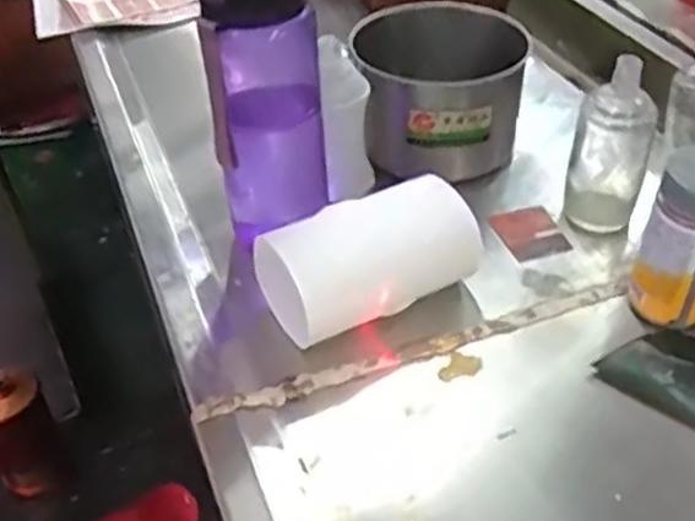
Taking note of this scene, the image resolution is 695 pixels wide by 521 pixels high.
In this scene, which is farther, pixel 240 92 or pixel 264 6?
pixel 240 92

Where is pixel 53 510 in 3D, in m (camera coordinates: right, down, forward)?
(-0.396, 0.337, 1.134)

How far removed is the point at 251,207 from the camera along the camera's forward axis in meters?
0.601

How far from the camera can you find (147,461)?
115.8 cm

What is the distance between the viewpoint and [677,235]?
48.3 centimetres

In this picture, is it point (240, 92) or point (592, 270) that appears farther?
point (592, 270)

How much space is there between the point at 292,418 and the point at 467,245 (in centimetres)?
15.5

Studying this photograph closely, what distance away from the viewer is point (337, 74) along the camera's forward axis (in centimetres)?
57.5

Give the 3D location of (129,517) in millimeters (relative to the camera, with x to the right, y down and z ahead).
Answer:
(-201, 237, 774)

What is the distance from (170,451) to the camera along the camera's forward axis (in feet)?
3.876

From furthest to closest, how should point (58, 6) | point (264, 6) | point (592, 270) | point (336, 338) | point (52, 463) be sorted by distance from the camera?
point (52, 463) → point (58, 6) → point (592, 270) → point (336, 338) → point (264, 6)

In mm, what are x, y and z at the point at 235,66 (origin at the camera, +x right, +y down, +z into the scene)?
(-68, -118, 510)

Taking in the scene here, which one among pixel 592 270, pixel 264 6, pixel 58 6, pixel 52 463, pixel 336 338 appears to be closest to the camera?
pixel 264 6

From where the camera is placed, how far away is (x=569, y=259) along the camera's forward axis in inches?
23.22

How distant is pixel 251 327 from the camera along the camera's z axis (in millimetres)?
552

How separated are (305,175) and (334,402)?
17.3 cm

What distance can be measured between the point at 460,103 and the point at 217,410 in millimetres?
290

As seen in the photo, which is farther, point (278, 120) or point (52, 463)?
point (52, 463)

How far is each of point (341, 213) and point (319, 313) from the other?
0.067 metres

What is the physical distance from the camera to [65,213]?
1763 millimetres

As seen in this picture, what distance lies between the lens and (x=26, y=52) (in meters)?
1.289

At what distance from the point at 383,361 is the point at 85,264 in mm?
1275

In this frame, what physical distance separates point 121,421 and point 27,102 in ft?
1.895
